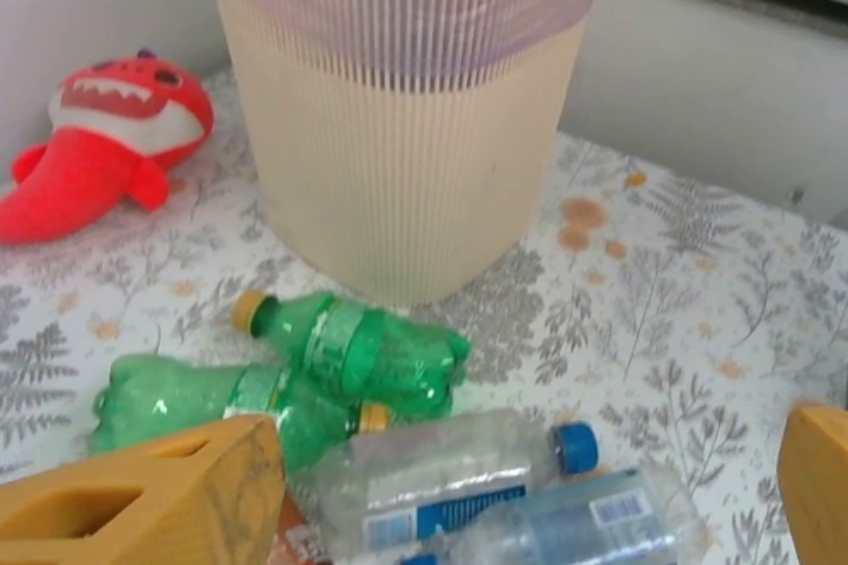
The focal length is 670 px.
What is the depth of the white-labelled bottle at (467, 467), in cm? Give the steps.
True size: about 16.4 cm
Endpoints: (313, 506), (592, 436)
Size in pixels = sqrt((592 - 313)^2 + (506 - 436)^2) = 288 px
Depth = focal length * true size / size in pixels = 670 * 16.4 / 288 = 38.2 cm
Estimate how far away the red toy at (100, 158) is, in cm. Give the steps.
True size: about 17.9 cm
Endpoints: (35, 242), (173, 67)
Size in pixels = sqrt((173 - 35)^2 + (242 - 67)^2) = 223 px
Depth = focal length * true size / size in pixels = 670 * 17.9 / 223 = 53.8 cm
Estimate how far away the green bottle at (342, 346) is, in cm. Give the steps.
True size: about 15.9 cm
Endpoints: (234, 313), (457, 382)
Size in pixels = sqrt((457 - 234)^2 + (382 - 313)^2) = 233 px
Depth = focal length * true size / size in pixels = 670 * 15.9 / 233 = 45.7 cm
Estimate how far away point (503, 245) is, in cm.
56.4
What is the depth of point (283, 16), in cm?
39.2
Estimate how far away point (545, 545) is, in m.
0.341
